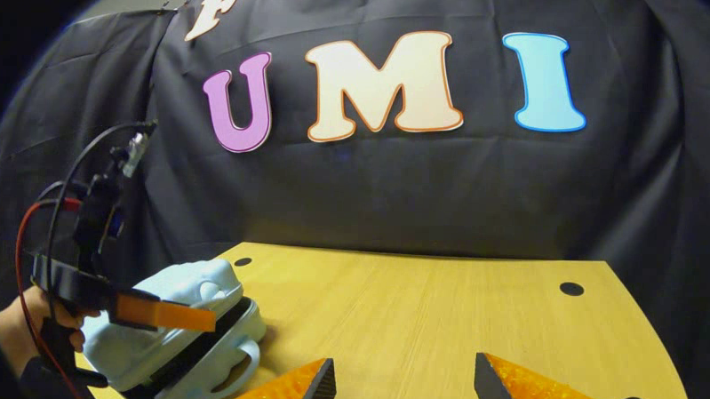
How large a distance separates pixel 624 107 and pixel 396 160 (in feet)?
2.096

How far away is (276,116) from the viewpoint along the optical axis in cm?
74.0

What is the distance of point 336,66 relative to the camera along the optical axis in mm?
672

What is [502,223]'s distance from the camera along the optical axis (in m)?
0.621

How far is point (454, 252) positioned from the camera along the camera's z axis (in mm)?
677

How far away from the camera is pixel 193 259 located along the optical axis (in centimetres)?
97.5

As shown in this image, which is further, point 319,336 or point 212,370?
point 319,336

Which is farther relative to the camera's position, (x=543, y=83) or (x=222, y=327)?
(x=543, y=83)

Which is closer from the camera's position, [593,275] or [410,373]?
[410,373]

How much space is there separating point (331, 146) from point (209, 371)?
0.603m

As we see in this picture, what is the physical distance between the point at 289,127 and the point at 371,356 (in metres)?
0.639

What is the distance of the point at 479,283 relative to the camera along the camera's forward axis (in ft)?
1.780

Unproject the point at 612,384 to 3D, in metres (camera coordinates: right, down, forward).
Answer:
(0.353, 0.282, 0.189)

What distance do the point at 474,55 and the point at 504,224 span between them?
48.6 cm

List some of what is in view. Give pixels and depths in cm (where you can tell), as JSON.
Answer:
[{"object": "table", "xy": [455, 331], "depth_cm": 40.8}, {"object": "suitcase", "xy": [175, 335]}]

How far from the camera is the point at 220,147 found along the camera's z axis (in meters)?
0.813

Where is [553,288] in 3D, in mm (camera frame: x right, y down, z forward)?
(415, 203, 470)

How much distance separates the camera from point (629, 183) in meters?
0.491
